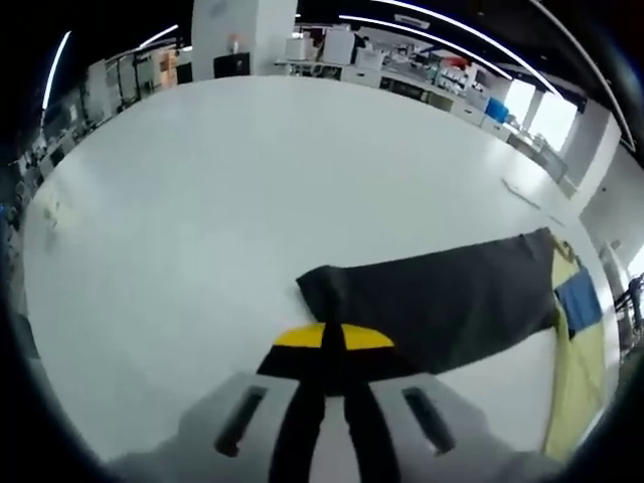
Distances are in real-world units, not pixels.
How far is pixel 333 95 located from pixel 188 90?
0.74 metres

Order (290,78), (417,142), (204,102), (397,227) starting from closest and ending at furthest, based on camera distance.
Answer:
(397,227), (417,142), (204,102), (290,78)

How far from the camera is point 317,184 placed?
0.23 metres

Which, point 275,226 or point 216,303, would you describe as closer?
point 216,303

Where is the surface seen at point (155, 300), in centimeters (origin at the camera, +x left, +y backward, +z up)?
(13.8, -11.9, -5.0)

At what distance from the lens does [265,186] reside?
8.52 inches

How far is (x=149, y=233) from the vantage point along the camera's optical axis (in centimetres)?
15.6

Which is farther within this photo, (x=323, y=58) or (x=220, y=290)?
(x=323, y=58)

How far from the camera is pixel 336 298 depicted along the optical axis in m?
0.14

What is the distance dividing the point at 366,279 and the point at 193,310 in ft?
0.44

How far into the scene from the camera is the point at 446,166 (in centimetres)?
31.8

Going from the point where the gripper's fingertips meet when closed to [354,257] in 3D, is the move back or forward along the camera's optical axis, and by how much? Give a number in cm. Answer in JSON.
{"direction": "forward", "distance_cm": 4.9}

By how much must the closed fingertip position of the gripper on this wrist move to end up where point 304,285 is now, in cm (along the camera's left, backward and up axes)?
(1.6, -2.2, 1.6)

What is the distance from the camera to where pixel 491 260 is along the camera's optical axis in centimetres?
19.1

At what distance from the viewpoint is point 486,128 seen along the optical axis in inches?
63.98

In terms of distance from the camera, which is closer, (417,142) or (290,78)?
(417,142)

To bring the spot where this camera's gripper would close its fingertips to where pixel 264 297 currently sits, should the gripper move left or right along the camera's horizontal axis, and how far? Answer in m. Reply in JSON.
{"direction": "left", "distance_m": 0.044}

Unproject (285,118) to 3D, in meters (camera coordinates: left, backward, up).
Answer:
(0.088, -0.361, 0.230)

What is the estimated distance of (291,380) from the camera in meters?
0.06

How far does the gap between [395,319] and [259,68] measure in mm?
2496

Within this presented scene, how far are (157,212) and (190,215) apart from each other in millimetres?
51

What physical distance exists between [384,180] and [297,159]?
0.12 m

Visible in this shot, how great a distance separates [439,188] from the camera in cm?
26.3

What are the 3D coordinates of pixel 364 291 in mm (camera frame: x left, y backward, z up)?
(-25, -154, -41)

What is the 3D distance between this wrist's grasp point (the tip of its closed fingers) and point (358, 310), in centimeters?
2.9

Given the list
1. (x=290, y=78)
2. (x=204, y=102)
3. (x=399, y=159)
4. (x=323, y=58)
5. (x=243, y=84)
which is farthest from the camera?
(x=323, y=58)

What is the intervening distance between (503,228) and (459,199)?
8.5 centimetres
